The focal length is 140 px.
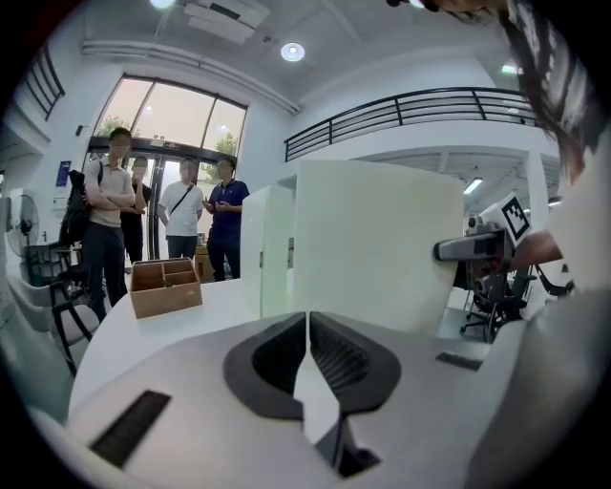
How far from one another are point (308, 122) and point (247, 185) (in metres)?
2.447

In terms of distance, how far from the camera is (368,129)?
7.543 feet

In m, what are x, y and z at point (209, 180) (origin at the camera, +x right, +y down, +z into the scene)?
(-2.226, -1.419, 2.797)

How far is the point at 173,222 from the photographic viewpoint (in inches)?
49.55

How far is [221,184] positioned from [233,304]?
1.620m

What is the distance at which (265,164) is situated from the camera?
3.487 meters

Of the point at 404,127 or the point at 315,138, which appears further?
the point at 315,138

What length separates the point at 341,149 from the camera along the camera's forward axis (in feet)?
8.456

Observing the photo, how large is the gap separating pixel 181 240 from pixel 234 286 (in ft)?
4.701

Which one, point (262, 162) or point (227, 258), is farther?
point (262, 162)

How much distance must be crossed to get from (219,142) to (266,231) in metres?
3.995

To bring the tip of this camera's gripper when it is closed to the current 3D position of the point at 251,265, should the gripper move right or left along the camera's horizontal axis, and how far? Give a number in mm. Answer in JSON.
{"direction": "left", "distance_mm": 143}

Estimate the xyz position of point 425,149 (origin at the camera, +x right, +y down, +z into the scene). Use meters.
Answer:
(1.871, -1.470, 1.639)

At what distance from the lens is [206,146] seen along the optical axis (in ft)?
8.445

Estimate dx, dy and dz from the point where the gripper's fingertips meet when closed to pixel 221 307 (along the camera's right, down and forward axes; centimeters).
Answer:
(-25.5, 13.3, 25.0)

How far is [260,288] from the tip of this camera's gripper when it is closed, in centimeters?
23.4

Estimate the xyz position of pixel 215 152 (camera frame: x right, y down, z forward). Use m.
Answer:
(-2.125, -2.110, 2.702)

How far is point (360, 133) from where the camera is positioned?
7.975 feet

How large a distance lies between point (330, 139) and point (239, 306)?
140.51 inches

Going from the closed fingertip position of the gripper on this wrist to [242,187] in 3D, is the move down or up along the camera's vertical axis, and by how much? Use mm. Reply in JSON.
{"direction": "up", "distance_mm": 661}

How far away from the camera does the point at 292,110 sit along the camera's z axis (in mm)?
3520

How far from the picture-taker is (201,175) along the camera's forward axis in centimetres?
264.9

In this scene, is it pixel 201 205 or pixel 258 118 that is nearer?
pixel 201 205

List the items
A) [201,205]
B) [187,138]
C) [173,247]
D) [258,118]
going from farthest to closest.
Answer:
[258,118] → [187,138] → [201,205] → [173,247]

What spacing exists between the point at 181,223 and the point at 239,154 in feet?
8.705

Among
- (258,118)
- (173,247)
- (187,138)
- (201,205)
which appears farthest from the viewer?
(258,118)

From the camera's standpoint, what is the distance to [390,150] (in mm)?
1965
